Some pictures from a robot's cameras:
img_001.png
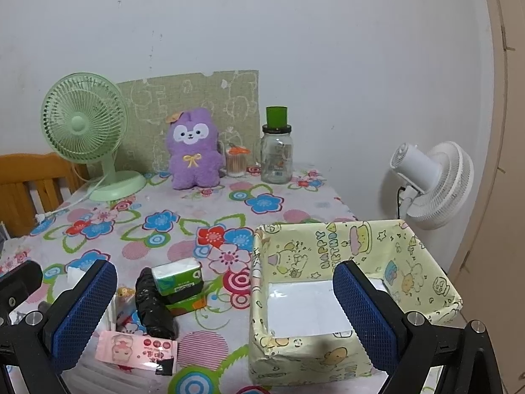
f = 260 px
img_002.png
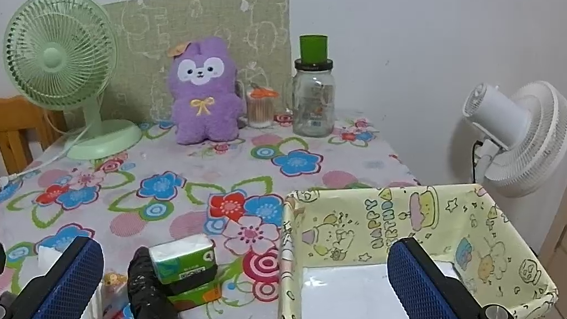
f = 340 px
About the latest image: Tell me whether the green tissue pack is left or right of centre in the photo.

left

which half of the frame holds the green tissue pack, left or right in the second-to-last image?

left

